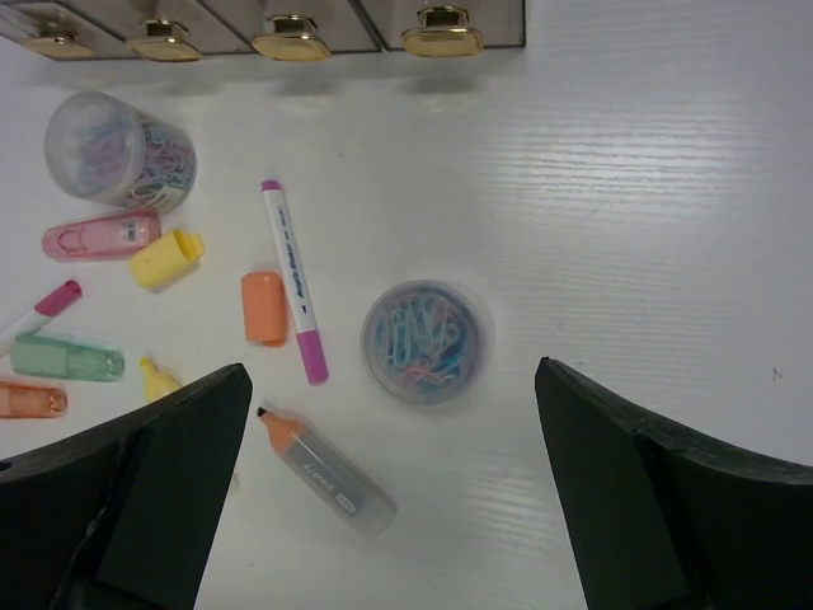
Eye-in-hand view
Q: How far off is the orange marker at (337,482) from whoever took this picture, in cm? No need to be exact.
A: Roughly 29 centimeters from the viewpoint.
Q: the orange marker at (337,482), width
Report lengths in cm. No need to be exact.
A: Around 2 centimeters, I'd say.
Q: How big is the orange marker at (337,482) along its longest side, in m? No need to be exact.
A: Best guess, 0.10 meters.
